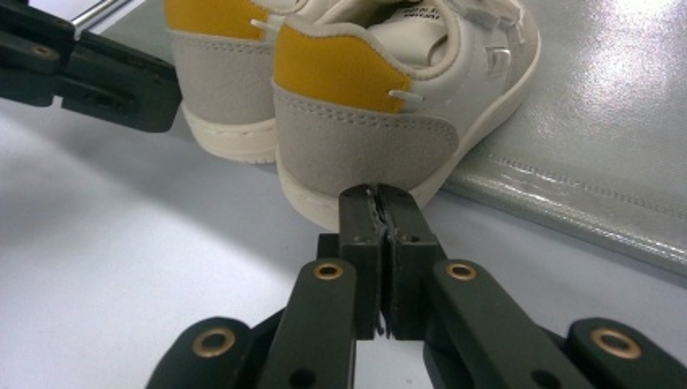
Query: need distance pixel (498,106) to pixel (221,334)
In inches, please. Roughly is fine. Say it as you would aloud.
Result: five inches
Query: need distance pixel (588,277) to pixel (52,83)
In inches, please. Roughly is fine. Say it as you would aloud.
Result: eight inches
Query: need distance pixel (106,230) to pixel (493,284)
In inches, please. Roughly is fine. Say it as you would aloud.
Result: seven inches
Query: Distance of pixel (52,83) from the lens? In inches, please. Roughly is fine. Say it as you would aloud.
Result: five inches
